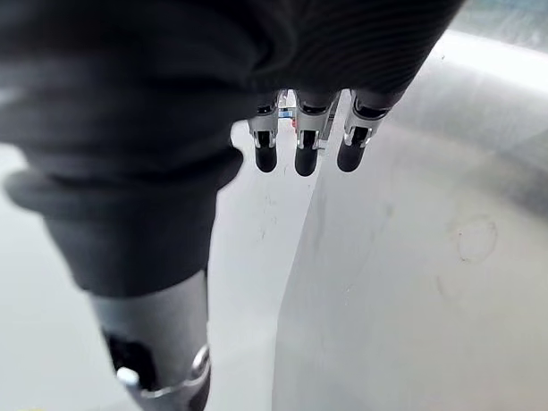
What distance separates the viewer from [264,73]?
0.064m

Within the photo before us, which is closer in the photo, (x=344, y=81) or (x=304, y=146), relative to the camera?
(x=344, y=81)

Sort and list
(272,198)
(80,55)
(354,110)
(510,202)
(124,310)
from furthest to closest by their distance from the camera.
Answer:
(272,198), (510,202), (354,110), (124,310), (80,55)

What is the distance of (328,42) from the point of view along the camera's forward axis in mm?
65

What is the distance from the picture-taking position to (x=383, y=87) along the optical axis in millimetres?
81

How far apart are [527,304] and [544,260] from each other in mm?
29

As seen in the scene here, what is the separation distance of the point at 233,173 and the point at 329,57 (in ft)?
0.126

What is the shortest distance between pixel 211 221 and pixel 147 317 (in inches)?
1.05

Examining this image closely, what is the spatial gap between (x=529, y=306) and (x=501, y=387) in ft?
0.186

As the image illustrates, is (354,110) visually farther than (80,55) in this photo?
Yes

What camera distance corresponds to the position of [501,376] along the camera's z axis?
176 millimetres

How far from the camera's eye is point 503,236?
193mm

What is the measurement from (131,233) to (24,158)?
0.074 feet

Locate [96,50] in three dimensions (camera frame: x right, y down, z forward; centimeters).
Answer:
(-2.5, -2.2, 3.8)

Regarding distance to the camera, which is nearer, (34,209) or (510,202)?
(34,209)

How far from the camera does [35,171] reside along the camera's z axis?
0.048m

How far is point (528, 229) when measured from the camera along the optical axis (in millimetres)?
180

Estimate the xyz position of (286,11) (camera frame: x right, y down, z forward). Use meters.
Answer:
(0.002, -0.037, 0.053)

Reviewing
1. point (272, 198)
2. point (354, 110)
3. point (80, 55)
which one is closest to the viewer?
point (80, 55)

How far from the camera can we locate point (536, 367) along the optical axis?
160mm

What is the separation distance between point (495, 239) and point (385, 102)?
0.524 ft

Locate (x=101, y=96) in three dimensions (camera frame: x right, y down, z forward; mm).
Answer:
(-27, -17, 41)

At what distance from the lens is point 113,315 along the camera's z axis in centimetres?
5.9
